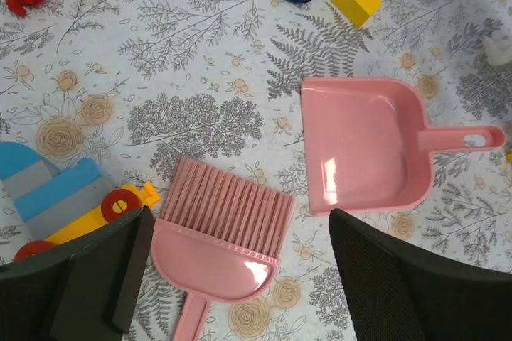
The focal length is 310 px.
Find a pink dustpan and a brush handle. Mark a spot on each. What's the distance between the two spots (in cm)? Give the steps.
Pink dustpan: at (372, 140), depth ≈ 33.6 cm
Brush handle: at (196, 307), depth ≈ 27.3 cm
Gap in the image plane ≈ 24.2 cm
Depth gap = 33.6 − 27.3 = 6.3 cm
Total distance = √(gap in the image plane² + depth gap²) = √(24.2² + 6.3²) = 25.0 cm
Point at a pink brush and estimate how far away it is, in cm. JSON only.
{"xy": [222, 223], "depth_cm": 28.6}
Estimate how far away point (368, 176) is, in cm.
32.8
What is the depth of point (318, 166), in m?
0.319
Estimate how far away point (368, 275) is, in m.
0.101
